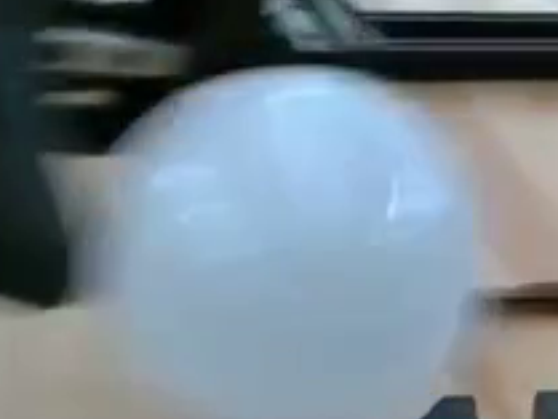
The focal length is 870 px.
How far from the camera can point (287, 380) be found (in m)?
0.130

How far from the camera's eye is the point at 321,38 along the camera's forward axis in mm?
533

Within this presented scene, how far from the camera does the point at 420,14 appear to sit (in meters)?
0.581

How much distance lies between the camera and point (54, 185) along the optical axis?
143 millimetres

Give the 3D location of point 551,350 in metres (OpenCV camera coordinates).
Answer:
(0.102, 0.052, 0.310)

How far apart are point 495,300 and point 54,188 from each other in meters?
0.231

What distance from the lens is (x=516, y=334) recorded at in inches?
12.57

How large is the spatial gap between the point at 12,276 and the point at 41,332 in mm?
190

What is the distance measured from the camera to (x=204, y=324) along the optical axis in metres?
0.132

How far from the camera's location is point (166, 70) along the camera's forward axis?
24.5 centimetres

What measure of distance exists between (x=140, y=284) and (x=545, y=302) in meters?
0.239

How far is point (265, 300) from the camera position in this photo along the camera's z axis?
0.132m

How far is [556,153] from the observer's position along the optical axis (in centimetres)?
45.0

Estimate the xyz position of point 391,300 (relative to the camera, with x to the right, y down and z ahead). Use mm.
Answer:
(17, 14, 132)

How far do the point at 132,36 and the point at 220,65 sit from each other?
0.026 meters

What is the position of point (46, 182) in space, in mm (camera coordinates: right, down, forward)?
(-35, -4, 143)
